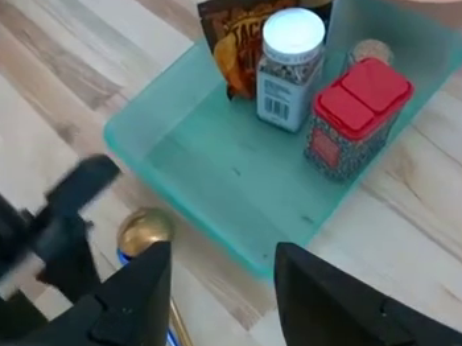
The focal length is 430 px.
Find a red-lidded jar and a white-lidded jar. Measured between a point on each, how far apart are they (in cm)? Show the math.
Red-lidded jar: pixel (358, 106), depth ≈ 31.0 cm
White-lidded jar: pixel (293, 29), depth ≈ 31.6 cm
Difference in the image plane ≈ 7.3 cm
Depth difference = 31.6 - 31.0 = 0.6 cm
Distance = √(difference in the image plane² + depth difference²) = √(7.3² + 0.6²) = 7.3 cm
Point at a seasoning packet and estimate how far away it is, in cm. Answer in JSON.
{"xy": [234, 13], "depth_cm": 33.4}
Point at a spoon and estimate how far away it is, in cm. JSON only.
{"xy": [147, 229], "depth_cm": 37.7}
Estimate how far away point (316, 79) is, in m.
0.349
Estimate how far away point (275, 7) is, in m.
0.330
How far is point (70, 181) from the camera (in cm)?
23.3
